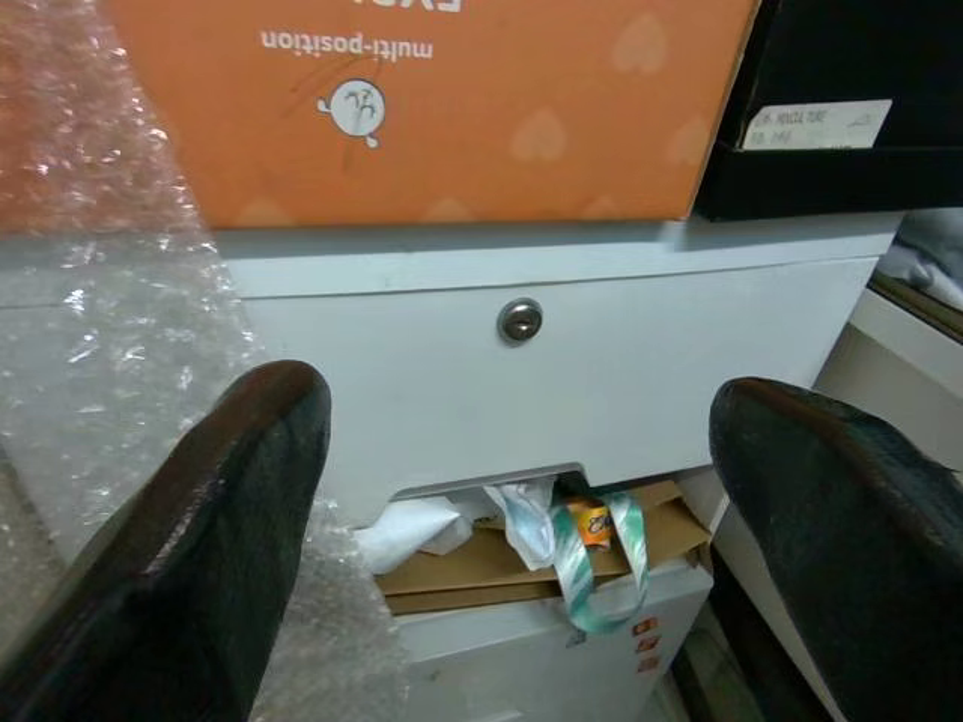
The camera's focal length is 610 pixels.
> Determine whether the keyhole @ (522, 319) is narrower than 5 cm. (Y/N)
Y
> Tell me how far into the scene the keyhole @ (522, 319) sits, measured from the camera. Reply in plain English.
About 28.9 cm from the camera.
